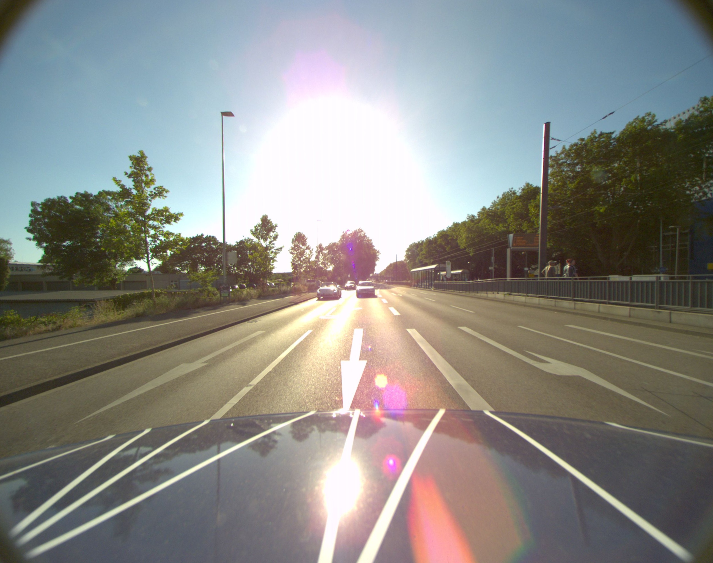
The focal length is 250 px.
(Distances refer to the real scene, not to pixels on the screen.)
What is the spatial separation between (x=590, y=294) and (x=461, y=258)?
72893 mm

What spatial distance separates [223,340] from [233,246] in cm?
8196

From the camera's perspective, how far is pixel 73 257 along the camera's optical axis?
97.7ft

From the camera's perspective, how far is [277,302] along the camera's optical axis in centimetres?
1782

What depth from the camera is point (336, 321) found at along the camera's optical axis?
10034mm

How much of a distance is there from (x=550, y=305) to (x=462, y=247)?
5190 cm

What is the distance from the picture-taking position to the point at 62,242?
28469 mm

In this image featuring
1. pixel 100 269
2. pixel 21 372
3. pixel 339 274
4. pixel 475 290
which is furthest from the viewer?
pixel 339 274

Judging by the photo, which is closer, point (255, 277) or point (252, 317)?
point (252, 317)

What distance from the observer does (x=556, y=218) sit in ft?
111

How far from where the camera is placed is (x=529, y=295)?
1257cm

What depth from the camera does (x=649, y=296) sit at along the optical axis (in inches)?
287

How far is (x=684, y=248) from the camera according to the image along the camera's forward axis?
45.4 meters

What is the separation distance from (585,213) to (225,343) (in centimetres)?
4415

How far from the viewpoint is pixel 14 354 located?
5.49 metres

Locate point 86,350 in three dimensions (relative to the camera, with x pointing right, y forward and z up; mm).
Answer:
(-6321, 5827, -1536)

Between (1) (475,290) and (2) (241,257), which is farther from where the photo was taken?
(2) (241,257)

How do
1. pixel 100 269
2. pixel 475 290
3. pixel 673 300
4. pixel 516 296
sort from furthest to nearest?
1. pixel 100 269
2. pixel 475 290
3. pixel 516 296
4. pixel 673 300

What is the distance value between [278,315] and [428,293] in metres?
18.8

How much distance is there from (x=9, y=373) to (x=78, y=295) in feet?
83.6

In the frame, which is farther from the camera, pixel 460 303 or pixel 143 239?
pixel 460 303

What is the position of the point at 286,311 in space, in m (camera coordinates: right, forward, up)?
(-3.96, 13.90, -1.50)

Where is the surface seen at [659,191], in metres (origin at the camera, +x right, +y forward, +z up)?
(28.54, 23.68, 8.78)
